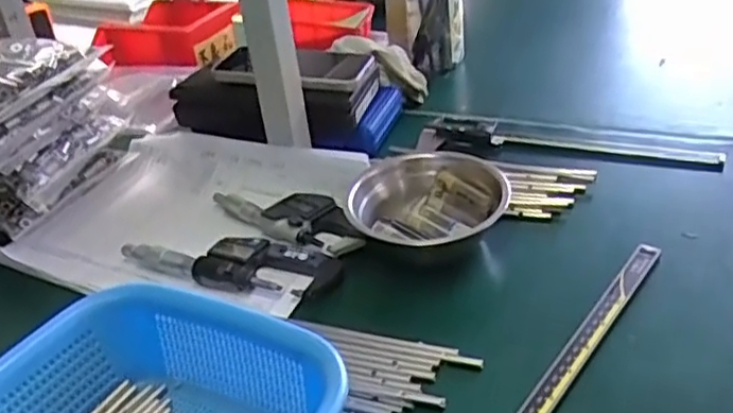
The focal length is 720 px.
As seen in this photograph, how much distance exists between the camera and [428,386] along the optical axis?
467mm

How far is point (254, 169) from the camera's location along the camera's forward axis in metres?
0.67

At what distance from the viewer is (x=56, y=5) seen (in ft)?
3.44

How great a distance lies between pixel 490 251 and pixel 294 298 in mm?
162

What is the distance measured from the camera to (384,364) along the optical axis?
0.48m

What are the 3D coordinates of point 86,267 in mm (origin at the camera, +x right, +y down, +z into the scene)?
(-232, 50, 603)

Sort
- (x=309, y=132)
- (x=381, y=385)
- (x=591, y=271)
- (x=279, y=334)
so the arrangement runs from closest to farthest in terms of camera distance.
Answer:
(x=279, y=334) < (x=381, y=385) < (x=591, y=271) < (x=309, y=132)

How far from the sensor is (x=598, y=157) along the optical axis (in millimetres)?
655

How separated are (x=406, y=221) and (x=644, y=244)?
7.17 inches

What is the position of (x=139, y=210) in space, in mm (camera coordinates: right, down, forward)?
(-208, 4, 664)

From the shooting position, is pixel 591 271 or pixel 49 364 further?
pixel 591 271

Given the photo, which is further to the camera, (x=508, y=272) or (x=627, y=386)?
(x=508, y=272)

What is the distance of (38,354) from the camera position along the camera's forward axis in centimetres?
44.7

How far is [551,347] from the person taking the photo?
506mm

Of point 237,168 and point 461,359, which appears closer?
point 461,359

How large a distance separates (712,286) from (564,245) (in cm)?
11.0

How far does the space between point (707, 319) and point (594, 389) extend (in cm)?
10.8

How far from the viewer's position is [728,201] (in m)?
0.58

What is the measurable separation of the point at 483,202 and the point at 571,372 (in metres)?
0.17

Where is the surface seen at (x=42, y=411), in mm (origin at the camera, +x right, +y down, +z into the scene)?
(-200, 127, 451)

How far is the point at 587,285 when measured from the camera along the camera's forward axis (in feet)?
1.78

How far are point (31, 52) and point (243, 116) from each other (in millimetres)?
192

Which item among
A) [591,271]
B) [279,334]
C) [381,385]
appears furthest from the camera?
[591,271]
